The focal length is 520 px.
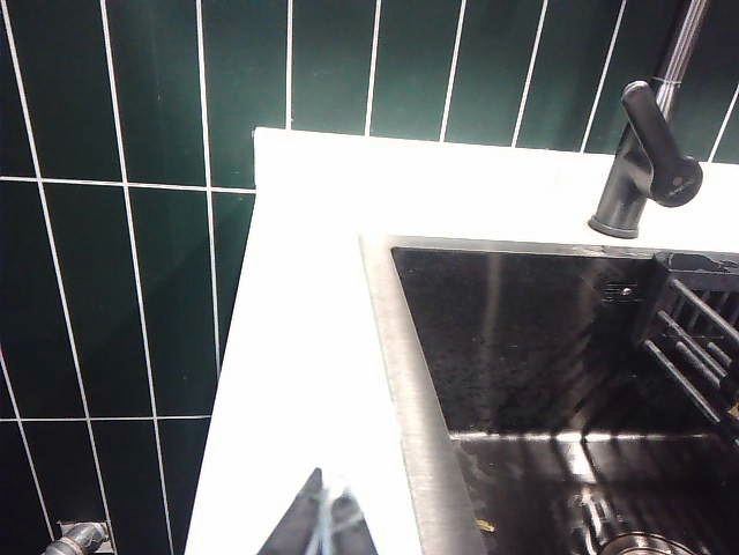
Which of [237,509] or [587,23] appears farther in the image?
[587,23]

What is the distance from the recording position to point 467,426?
0.525m

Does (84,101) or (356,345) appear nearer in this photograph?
(356,345)

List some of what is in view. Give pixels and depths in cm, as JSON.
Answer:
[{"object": "white countertop", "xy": [313, 348], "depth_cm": 29.5}]

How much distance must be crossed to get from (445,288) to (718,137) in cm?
37.6

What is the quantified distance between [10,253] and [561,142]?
0.579 m

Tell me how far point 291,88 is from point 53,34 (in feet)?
0.678

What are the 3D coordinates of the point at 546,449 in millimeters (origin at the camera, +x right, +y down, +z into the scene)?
(169, 172, 532)

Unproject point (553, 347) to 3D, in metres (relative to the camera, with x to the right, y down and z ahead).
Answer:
(0.163, 0.064, 0.492)

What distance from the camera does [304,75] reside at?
0.495 m

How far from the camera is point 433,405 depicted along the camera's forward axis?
26.0 centimetres

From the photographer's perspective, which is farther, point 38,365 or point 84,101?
point 38,365

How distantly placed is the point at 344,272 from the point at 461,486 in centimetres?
19.7

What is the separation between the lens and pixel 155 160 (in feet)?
1.675

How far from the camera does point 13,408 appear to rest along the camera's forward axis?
62.2cm

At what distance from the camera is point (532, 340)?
0.486 metres

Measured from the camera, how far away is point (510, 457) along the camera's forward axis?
0.517m

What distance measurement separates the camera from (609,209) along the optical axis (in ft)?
1.646
